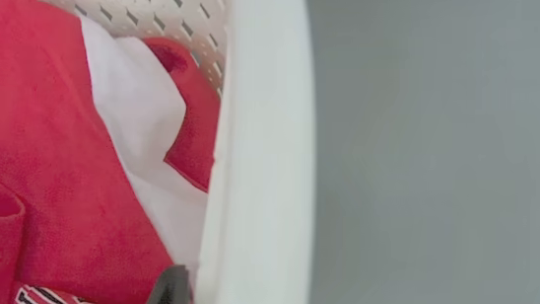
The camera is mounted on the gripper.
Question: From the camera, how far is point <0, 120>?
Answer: 166 mm

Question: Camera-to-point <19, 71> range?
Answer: 169 mm

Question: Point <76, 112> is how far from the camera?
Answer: 165 mm

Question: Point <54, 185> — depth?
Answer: 160 mm

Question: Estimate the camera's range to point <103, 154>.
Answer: 161 mm

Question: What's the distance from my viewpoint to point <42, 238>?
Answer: 156 mm

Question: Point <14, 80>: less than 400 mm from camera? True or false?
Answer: true

